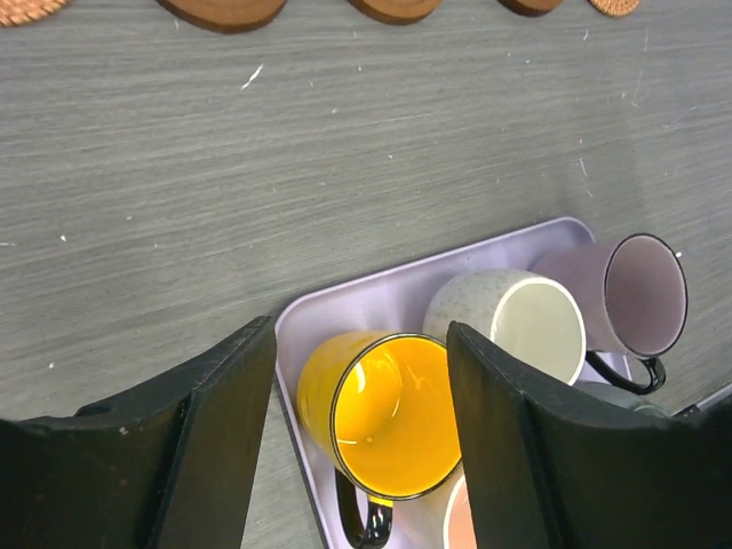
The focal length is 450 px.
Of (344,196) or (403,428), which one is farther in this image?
(344,196)

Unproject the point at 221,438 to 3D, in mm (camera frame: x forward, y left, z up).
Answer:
(95, 31, -35)

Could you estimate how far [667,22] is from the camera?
0.496 meters

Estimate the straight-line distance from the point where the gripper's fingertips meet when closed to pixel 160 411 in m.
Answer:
0.083

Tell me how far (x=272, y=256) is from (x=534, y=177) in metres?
0.248

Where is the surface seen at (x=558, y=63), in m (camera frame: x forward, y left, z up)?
(0.425, -0.184, 0.204)

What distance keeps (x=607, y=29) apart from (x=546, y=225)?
238mm

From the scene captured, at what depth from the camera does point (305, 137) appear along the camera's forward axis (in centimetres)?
32.0

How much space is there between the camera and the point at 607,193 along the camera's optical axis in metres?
0.437

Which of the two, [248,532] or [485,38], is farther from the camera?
[485,38]

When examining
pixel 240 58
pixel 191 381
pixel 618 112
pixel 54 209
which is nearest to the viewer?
pixel 191 381

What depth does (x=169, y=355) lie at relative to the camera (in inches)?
10.79

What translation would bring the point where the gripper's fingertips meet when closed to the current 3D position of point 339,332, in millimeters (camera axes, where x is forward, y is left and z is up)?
(164, 17, -22)

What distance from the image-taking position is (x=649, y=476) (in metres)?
0.049

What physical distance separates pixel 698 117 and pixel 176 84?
1.805 feet

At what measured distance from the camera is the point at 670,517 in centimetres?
4.7

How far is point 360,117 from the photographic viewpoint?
33.8 cm

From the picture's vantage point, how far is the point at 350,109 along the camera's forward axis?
33.5cm

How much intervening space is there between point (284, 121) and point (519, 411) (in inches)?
11.11

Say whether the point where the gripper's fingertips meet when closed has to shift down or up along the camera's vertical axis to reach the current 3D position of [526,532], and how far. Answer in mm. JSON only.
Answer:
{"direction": "down", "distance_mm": 29}

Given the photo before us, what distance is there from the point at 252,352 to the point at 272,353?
29 mm

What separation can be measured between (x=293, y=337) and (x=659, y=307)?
0.916 ft

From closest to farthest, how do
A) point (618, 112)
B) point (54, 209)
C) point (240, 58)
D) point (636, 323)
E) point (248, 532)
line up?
point (54, 209), point (248, 532), point (240, 58), point (636, 323), point (618, 112)

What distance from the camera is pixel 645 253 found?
13.28 inches

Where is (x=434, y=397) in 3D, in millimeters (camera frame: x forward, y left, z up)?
(278, -42, -75)

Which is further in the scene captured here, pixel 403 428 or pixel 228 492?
pixel 403 428

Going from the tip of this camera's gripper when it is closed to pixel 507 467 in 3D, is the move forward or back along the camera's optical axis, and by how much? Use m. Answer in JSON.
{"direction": "back", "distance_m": 0.062}
